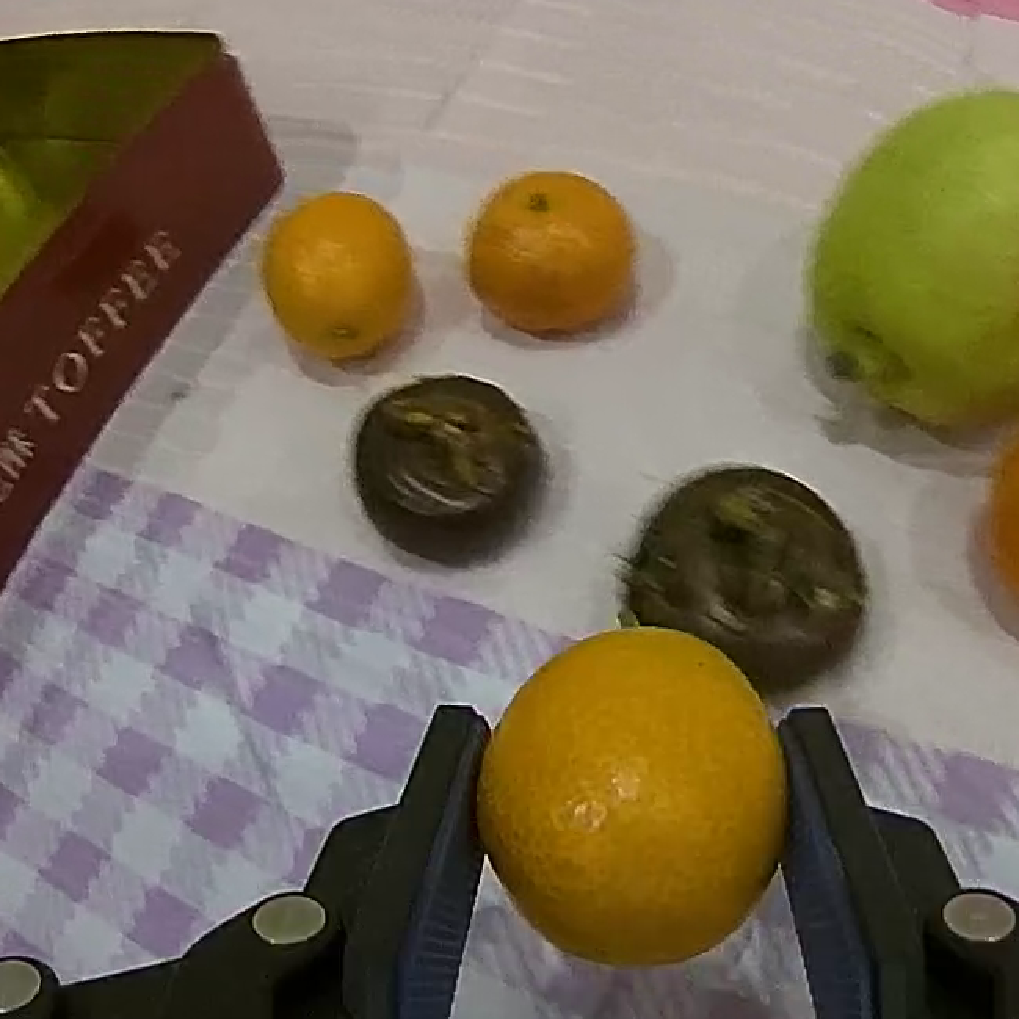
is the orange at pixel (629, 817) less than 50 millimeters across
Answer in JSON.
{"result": true}
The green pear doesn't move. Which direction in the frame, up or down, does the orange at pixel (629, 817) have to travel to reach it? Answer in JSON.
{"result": "up"}
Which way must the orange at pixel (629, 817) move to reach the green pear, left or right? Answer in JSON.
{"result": "right"}
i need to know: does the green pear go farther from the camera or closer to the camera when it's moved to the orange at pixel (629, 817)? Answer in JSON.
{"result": "closer"}
